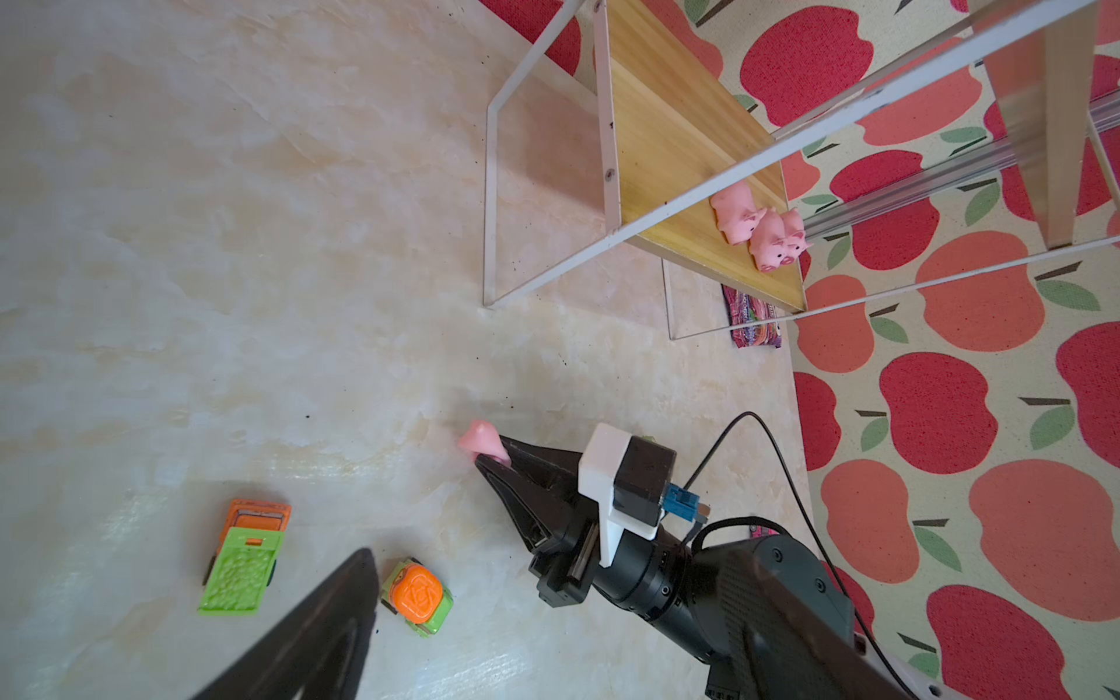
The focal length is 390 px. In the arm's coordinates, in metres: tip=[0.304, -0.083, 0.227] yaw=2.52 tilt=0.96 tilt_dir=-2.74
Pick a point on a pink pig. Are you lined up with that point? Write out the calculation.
Pink pig: at (732, 202)
Spot straight below the gripper: (348, 509)
Error right in the image ≈ 0.209 m
Error up in the image ≈ 0.209 m
Image right, in the arm's axes = (cos(yaw), sin(yaw)) = (cos(2.52), sin(2.52)) = (-0.813, 0.582)
Image up, in the arm's axes = (-sin(yaw), cos(yaw)) = (-0.582, -0.813)
Move = error right · image right + error up · image up = 0.209 · (-0.813, 0.582) + 0.209 · (-0.582, -0.813) = (-0.292, -0.048) m
Goal = tip + move = (0.304, -0.083) + (-0.292, -0.048) = (0.012, -0.131) m
Length of the move = √((-0.292)² + (-0.048)²) = 0.296 m
Lined up (within 0.02 m)? 0.296 ≥ 0.02, so no
